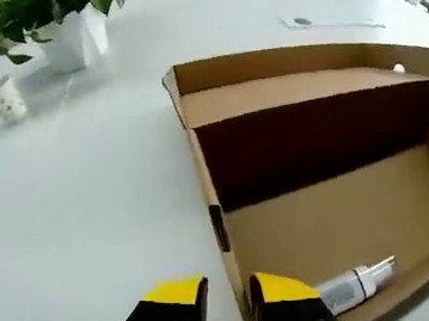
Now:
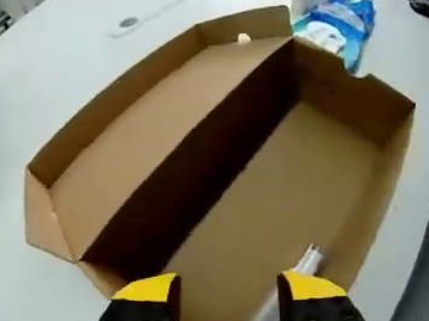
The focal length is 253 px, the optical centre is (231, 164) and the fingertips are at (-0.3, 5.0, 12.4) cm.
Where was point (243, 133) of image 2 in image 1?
[368, 137]
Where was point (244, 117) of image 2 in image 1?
[377, 122]
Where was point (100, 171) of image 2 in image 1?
[233, 98]
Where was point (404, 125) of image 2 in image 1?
out of view
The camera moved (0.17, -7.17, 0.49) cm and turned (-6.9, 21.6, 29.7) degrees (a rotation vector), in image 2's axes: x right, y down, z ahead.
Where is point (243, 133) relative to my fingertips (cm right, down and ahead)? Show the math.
Same point in image 1: (368, 137)
Lens distortion: too large to triangulate
Estimated depth ≈ 25.6 cm
Right of the camera = (x − centre x) × depth / focal length = (243 − 231) × 25.6 / 253 = 1.2 cm
Down from the camera = (y − centre y) × depth / focal length = (133 − 164) × 25.6 / 253 = -3.1 cm
Offset = (right, down, depth) − fingertips = (1.2, -3.1, 25.6) − (-0.3, 5.0, 12.4) = (1.5, -8.1, 13.2) cm
Between the fingers? no
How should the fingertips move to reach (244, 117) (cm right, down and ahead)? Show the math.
Same point in image 1: (377, 122)
Lens distortion: too large to triangulate
Estimated depth ≈ 24.2 cm
Right of the camera = (x − centre x) × depth / focal length = (244 − 231) × 24.2 / 253 = 1.2 cm
Down from the camera = (y − centre y) × depth / focal length = (117 − 164) × 24.2 / 253 = -4.5 cm
Offset = (right, down, depth) − fingertips = (1.2, -4.5, 24.2) − (-0.3, 5.0, 12.4) = (1.5, -9.5, 11.8) cm
Between the fingers? no
